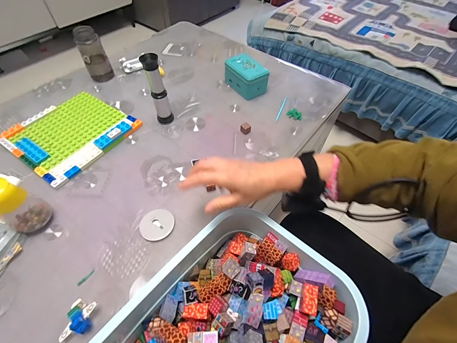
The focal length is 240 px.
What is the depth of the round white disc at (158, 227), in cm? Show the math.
Opposite edges: (138, 224), (174, 224)
True size ≈ 7.2 cm
Size in the image = 174 - 138 = 36 px
Depth = focal length * true size / size in the image = 240 * 7.2 / 36 = 48.0 cm
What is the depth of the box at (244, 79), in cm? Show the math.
Opposite edges: (246, 54), (246, 100)
True size ≈ 13.9 cm
Size in the image = 100 - 54 = 46 px
Depth = focal length * true size / size in the image = 240 * 13.9 / 46 = 72.5 cm
